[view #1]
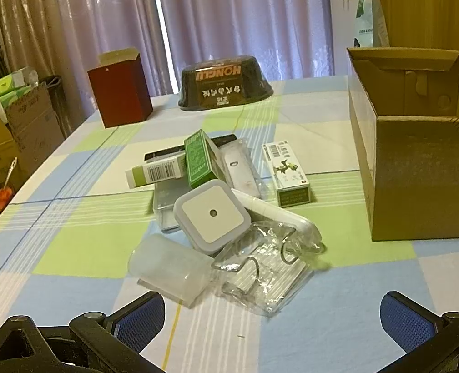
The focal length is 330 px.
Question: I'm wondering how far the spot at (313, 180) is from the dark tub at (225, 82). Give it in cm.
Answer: About 36.6 cm.

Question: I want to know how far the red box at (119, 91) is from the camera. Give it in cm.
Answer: About 70.3 cm.

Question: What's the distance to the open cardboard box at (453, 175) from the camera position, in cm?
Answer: About 25.3 cm.

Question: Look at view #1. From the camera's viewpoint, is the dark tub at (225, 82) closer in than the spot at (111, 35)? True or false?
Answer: True.

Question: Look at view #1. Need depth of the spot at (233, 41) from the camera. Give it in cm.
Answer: About 160.5 cm.

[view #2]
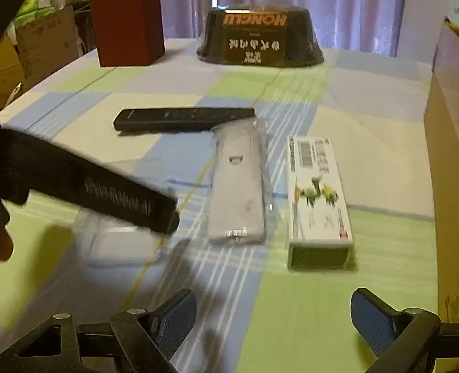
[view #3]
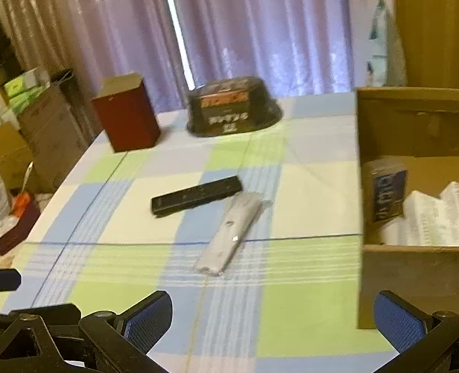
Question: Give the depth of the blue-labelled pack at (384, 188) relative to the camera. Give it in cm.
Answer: About 39.0 cm.

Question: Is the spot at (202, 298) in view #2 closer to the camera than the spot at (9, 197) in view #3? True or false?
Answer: True.

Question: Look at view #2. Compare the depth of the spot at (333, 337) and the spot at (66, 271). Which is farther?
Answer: The spot at (66, 271).

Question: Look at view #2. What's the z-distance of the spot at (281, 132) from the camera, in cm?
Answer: About 34.6 cm.

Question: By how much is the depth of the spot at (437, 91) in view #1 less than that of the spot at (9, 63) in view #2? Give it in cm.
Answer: 47.1 cm.

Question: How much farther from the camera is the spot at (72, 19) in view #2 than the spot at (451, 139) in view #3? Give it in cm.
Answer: 75.5 cm.

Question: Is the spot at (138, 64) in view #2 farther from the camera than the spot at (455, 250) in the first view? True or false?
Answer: True.

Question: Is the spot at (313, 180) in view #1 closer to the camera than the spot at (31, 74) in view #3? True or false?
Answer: True.

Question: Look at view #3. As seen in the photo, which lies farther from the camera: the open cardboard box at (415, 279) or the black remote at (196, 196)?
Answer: The black remote.

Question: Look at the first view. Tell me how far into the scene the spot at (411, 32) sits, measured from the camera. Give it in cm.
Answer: About 71.3 cm.

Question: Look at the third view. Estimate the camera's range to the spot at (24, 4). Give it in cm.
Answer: About 153.7 cm.

